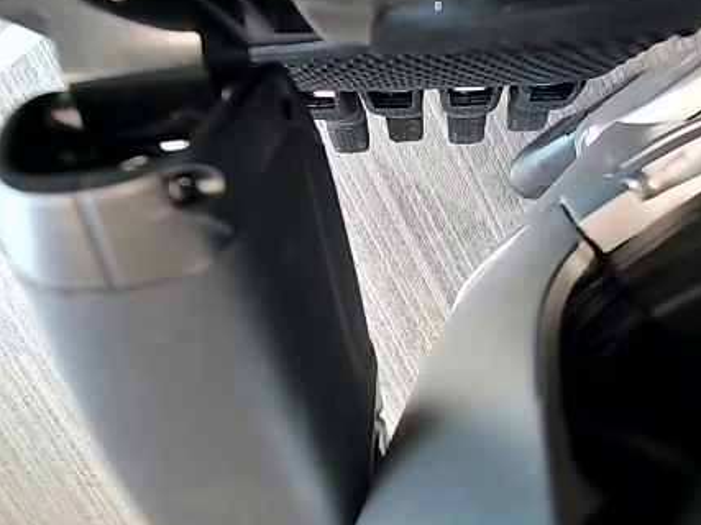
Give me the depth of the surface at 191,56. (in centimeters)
Roughly 5.2 centimeters from the viewpoint.
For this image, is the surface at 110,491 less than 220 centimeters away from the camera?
Yes.
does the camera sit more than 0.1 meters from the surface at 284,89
No.
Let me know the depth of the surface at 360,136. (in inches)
The surface at 360,136 sits about 5.1 inches away.
